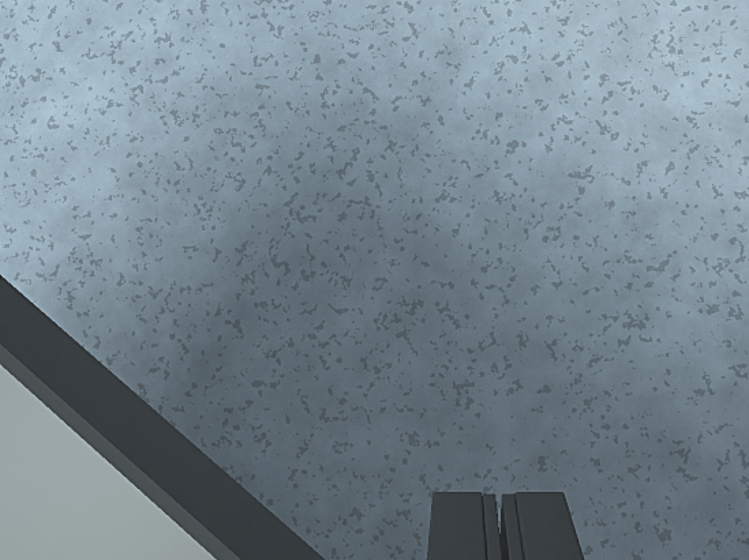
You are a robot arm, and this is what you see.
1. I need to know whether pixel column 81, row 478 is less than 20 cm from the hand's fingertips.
Yes.
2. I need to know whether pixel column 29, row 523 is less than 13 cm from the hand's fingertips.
Yes.
